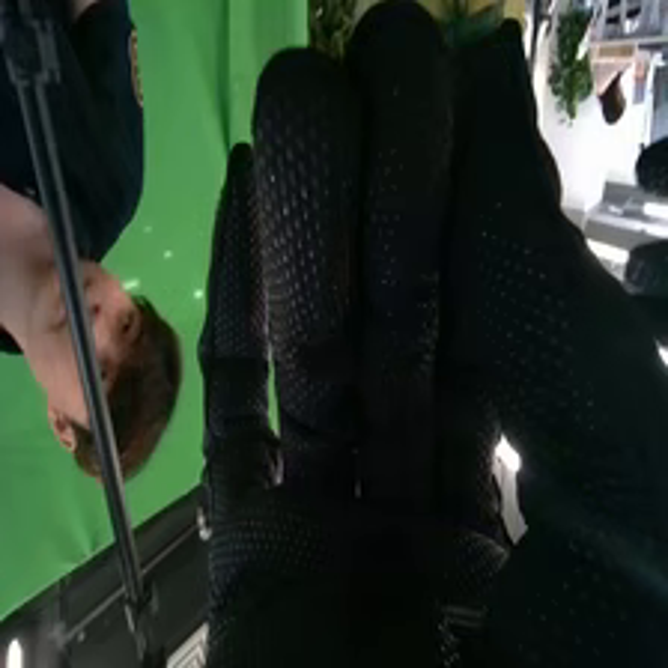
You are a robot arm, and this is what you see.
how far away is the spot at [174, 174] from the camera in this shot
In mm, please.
1176 millimetres
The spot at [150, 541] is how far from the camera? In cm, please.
276.7 centimetres
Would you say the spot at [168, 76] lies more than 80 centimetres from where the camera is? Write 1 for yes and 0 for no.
1
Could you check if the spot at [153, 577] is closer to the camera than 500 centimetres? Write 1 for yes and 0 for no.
1
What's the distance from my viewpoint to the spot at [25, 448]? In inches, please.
43.8 inches
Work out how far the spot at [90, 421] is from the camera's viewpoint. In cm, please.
38.9 centimetres
